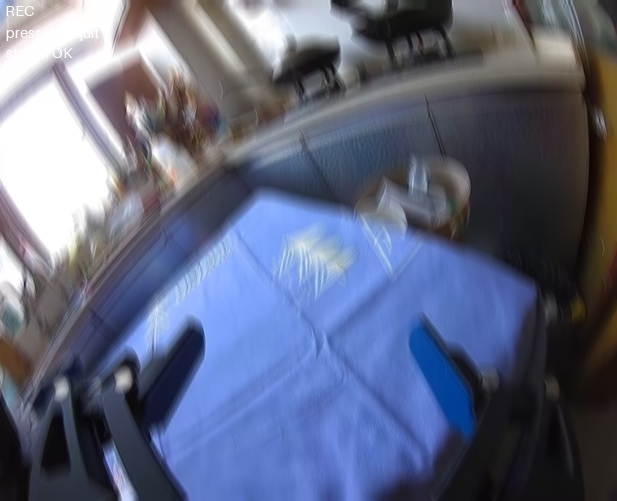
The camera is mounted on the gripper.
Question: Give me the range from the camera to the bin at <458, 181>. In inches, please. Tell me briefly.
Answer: Its depth is about 15.6 inches.

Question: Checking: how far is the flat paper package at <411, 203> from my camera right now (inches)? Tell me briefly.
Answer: 14.6 inches or so.

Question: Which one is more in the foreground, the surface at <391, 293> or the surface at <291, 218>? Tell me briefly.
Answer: The surface at <391, 293> is closer to the camera.

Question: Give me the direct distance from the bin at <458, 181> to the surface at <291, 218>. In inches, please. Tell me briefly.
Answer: It's about 12.3 inches.

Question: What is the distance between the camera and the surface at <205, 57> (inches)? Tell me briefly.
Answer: Around 40.0 inches.

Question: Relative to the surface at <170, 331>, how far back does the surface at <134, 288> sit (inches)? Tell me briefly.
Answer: The surface at <134, 288> is farther by 11.7 inches.

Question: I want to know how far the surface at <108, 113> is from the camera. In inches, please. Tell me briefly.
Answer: Estimated at 39.9 inches.

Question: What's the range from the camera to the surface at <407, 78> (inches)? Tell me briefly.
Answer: Around 16.0 inches.

